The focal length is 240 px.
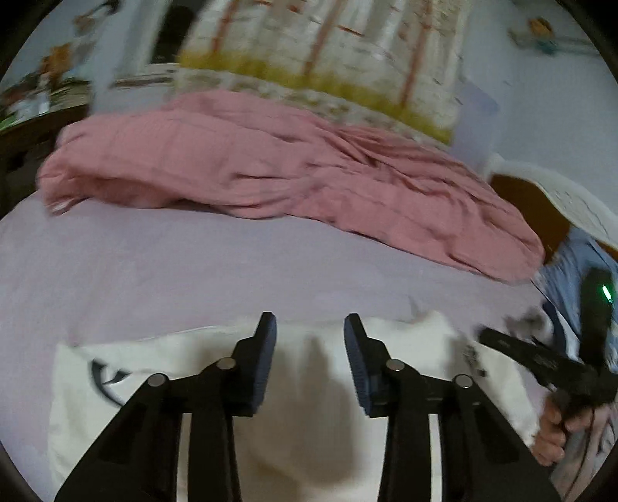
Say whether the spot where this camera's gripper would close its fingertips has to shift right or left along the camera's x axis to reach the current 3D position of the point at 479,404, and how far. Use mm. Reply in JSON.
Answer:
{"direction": "right", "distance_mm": 54}

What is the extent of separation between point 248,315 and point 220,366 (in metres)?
0.20

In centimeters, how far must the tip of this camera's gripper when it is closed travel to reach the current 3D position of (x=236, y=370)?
6.4

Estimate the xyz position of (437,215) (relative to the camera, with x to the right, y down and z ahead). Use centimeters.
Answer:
(31.9, -10.3, 51.2)

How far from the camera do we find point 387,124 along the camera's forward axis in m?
0.94

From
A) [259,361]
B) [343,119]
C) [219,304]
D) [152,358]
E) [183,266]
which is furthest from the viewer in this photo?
[343,119]

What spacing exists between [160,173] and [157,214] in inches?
3.44

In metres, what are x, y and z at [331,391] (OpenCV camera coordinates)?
(0.023, 0.127, 0.198)

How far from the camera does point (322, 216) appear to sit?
526 mm

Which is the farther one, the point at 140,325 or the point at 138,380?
the point at 140,325

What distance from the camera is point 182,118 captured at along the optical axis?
35.2 cm

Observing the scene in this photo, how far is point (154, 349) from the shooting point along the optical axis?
0.18m

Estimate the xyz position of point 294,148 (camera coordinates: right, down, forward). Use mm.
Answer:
(-29, -257, 513)

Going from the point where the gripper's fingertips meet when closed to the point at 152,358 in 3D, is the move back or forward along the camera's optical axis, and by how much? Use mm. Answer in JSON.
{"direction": "forward", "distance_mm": 44}

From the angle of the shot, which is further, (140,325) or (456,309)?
(456,309)

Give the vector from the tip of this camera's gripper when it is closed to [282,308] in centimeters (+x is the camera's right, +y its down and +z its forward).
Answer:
(-3.1, 2.9, 16.3)

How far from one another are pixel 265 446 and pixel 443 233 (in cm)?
56.0

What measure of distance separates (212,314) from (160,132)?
1.087 feet

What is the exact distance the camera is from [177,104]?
0.47m

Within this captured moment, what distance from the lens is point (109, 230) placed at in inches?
11.81

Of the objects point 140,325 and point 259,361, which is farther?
point 140,325

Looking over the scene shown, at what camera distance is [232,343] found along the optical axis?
0.22 metres

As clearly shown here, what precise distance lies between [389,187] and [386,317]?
1.118 ft

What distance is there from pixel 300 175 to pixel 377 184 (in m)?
0.18

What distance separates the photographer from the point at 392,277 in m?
0.42

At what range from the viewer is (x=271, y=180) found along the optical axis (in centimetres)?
46.8

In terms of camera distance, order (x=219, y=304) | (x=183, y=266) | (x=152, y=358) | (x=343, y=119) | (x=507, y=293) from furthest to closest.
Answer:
(x=343, y=119) → (x=507, y=293) → (x=183, y=266) → (x=219, y=304) → (x=152, y=358)
